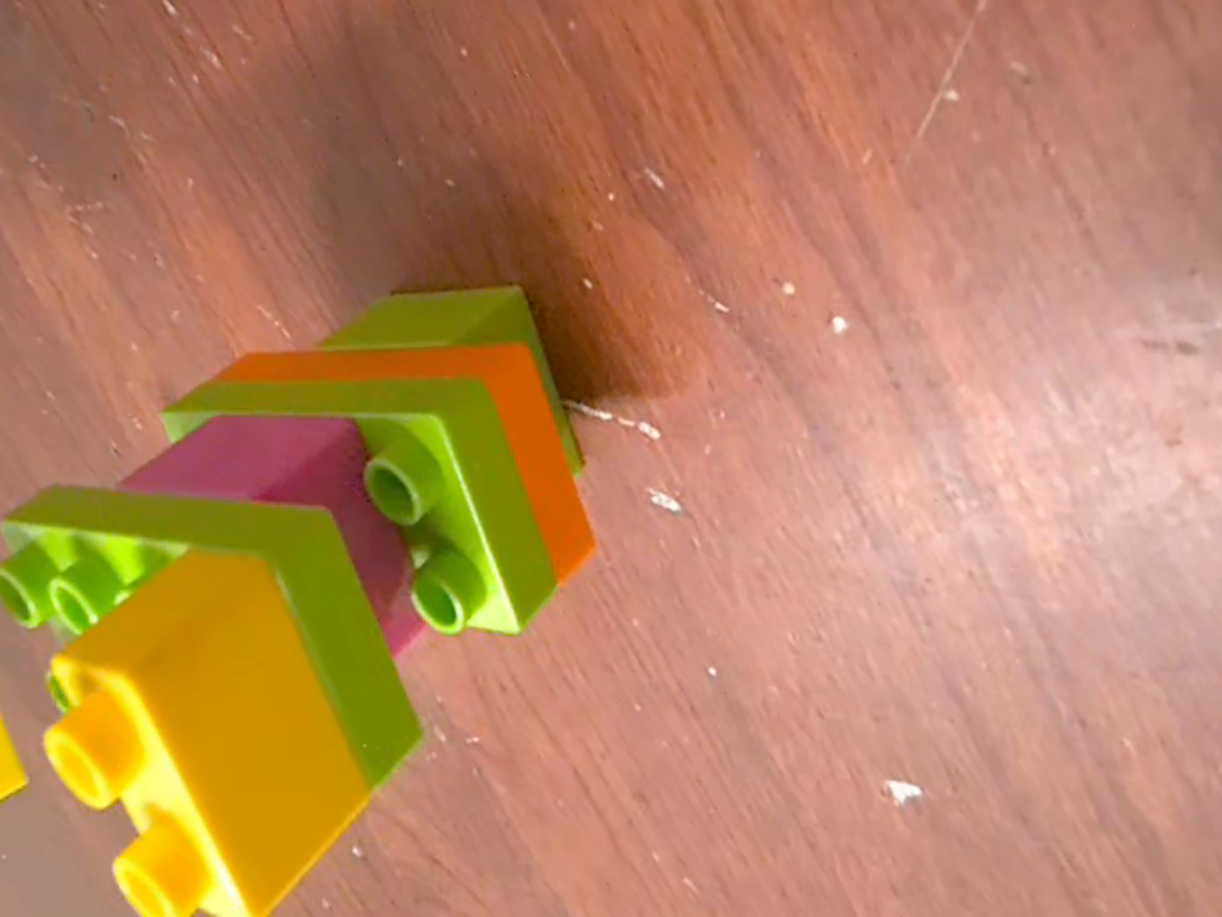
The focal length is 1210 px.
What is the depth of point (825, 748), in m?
0.191
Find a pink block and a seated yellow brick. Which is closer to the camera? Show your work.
Pink block: at (245, 459), depth ≈ 15.5 cm
Seated yellow brick: at (196, 729), depth ≈ 12.3 cm
Compare the depths: 12.3 < 15.5
Closer: seated yellow brick
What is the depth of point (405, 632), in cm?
16.0
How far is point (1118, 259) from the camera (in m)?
0.130
